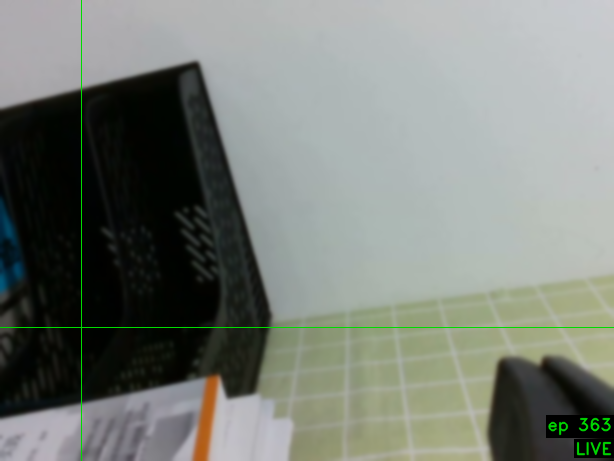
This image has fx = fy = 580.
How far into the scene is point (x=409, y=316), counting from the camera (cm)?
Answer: 53.2 centimeters.
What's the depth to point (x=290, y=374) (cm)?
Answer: 48.6 centimeters.
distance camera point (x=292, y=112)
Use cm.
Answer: 50.0 centimeters.
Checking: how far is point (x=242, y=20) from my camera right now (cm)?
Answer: 47.5 centimeters.
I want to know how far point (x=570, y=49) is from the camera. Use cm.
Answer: 46.7 centimeters.
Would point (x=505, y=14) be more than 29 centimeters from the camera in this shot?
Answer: Yes.
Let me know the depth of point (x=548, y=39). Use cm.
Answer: 46.5 centimeters.
